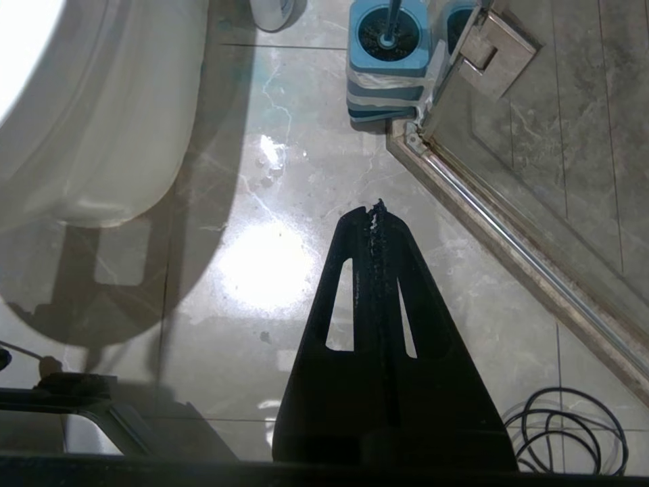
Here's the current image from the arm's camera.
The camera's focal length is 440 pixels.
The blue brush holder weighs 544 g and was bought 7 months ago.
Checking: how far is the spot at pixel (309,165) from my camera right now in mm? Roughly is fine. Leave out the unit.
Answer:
680
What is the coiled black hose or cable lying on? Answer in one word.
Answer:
Floor
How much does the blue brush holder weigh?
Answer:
544 g
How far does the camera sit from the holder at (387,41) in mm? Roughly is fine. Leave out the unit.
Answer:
552
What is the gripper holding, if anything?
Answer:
The gripper does not appear to be holding anything.
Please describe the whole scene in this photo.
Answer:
The camera looks down at a shiny, light grey tiled floor in what seems to be a bathroom, with a black gripper reaching in from the bottom. A rounded white fixture that looks like a toilet is on the left, and a blue holder with a brush in it stands near the top. A glass panel with a metal hinge runs along the right side, and a dark coiled hose or cable lies at the lower right.
